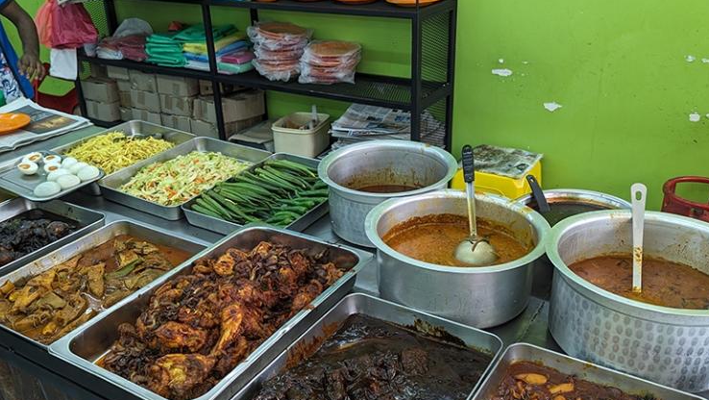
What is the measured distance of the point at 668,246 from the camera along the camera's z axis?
158 centimetres

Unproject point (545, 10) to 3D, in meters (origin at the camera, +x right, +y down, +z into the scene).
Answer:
(1.05, -1.05, 3.39)

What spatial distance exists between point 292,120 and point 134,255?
2389 millimetres

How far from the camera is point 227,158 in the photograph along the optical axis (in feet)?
9.57

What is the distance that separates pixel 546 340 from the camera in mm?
1565

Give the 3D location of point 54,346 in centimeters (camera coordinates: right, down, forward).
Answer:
(-76, 37, 151)

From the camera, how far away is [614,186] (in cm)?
355

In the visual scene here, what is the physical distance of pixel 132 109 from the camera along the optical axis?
5.01m

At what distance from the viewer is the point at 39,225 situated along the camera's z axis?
2.22 metres

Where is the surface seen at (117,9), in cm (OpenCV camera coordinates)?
(-201, -162, 511)

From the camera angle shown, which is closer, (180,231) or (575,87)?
(180,231)

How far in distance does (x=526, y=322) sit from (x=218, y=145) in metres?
1.88

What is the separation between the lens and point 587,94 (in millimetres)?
3429

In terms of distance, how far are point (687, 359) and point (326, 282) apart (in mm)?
931

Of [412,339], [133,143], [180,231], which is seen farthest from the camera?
[133,143]

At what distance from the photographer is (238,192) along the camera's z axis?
2.46 m

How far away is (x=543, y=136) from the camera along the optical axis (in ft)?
12.0

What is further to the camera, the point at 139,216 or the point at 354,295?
the point at 139,216

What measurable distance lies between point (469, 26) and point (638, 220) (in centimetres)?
242

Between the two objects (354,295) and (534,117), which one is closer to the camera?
(354,295)

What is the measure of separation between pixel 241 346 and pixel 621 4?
2723mm

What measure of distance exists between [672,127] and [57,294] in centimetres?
306

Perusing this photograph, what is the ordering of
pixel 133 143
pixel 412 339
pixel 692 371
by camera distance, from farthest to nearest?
pixel 133 143 > pixel 412 339 > pixel 692 371
